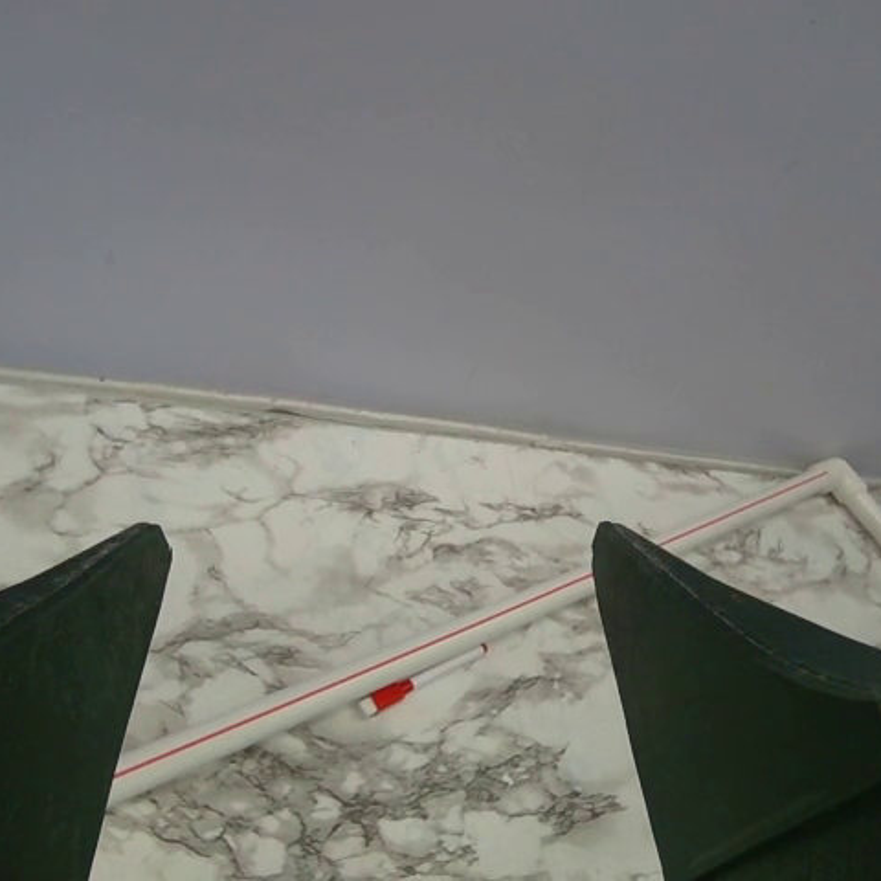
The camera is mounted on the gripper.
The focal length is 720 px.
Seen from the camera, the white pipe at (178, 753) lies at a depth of forty-three centimetres.
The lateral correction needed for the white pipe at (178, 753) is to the left.
